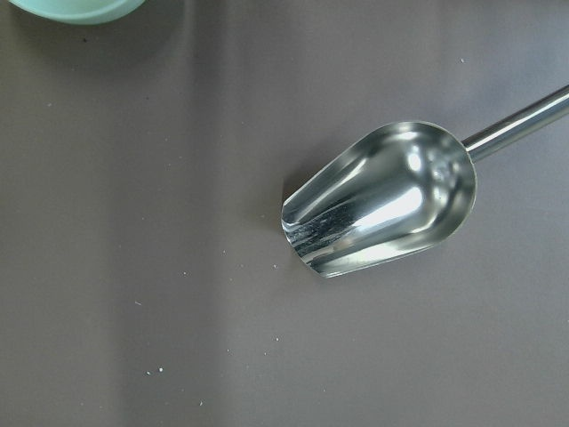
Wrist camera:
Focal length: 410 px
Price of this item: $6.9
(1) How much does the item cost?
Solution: The item costs $6.9.
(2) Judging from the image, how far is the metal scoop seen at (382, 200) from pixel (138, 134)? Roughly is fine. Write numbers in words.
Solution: twenty centimetres
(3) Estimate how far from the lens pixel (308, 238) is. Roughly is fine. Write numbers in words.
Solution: thirty-three centimetres
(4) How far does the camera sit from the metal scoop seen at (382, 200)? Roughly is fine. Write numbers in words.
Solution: thirty-two centimetres
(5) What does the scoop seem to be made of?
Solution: Shiny metal, perhaps stainless steel
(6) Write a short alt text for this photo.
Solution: A shiny metal scoop lies on a grey surface, with the edge of a pale green container in the corner.
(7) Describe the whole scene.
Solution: An empty, silver-coloured scoop rests on a plain grey surface, its handle running off the right edge. Part of a pale green, rounded container shows at the top left. A few tiny light specks are scattered on the surface.
